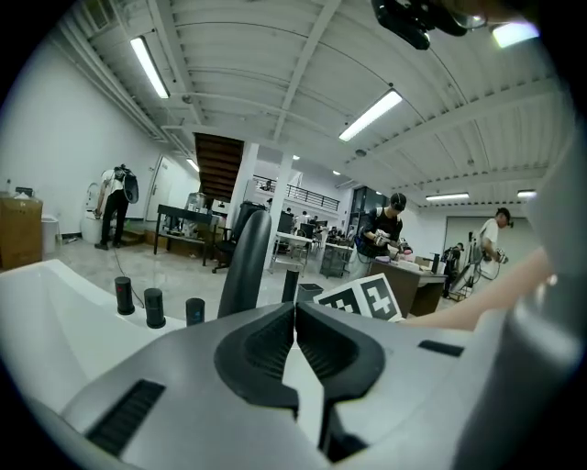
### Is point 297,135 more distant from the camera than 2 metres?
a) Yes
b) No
a

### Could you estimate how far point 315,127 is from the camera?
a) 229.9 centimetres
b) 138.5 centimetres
a

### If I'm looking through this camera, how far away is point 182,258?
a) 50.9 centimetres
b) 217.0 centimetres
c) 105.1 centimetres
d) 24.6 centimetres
b

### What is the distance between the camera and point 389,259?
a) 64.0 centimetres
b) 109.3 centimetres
b

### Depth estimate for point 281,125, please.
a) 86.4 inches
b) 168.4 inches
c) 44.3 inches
a

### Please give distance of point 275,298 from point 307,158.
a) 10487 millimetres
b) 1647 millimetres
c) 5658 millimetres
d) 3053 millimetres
d

